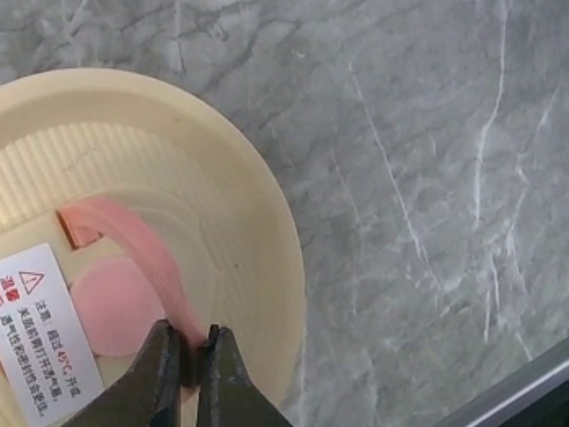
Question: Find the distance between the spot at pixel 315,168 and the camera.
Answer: 262 mm

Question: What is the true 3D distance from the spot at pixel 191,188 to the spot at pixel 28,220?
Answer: 42 mm

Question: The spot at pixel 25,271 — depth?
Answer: 148 mm

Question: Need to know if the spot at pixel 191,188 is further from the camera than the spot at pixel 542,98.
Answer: no

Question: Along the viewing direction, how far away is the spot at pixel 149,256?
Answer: 152 mm

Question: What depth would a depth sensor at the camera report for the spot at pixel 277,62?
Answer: 253 mm

